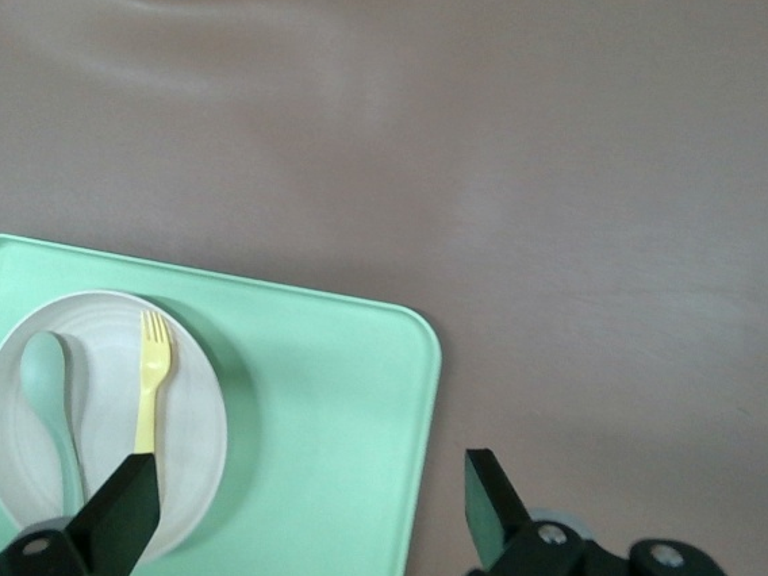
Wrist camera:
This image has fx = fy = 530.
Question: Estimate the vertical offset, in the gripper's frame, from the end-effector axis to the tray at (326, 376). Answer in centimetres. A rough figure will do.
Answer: 4 cm down

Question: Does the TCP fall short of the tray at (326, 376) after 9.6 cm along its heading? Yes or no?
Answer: yes

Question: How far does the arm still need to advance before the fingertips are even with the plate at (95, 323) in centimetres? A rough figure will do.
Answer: approx. 23 cm

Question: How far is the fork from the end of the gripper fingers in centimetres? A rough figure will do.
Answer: approx. 25 cm

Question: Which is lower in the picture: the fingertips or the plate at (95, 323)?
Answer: the fingertips

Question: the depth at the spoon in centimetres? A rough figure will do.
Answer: approx. 38 cm

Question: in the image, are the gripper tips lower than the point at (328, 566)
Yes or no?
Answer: no

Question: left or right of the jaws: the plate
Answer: left

